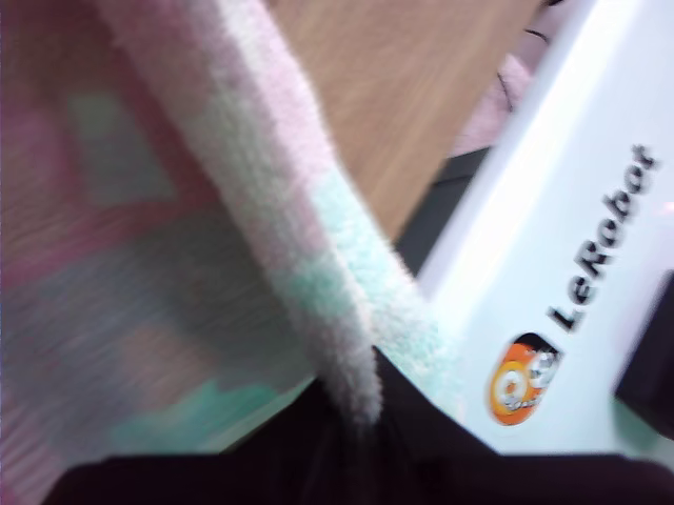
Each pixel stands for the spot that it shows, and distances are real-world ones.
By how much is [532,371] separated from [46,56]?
0.771 feet

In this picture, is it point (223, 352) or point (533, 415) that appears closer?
point (223, 352)

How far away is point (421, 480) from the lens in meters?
0.069

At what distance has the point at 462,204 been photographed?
222 millimetres

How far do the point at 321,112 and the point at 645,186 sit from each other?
19.0 centimetres

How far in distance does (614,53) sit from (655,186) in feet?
0.251

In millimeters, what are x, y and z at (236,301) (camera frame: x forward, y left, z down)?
(174, 39, 16)

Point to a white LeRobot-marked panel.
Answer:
(569, 264)

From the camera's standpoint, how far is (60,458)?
0.506ft

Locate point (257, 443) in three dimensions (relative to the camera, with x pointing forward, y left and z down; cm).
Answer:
(8.3, 1.5, 3.2)

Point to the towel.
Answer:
(306,242)

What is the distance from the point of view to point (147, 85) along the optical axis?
152 mm

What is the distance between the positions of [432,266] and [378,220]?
0.038 m

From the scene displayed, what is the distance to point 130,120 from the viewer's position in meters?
0.152

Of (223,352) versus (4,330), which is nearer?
(4,330)

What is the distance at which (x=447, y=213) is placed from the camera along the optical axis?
218 millimetres

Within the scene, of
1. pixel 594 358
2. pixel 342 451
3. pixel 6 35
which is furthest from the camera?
pixel 594 358

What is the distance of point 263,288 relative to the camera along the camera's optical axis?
17.7 centimetres

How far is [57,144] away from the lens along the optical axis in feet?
0.473
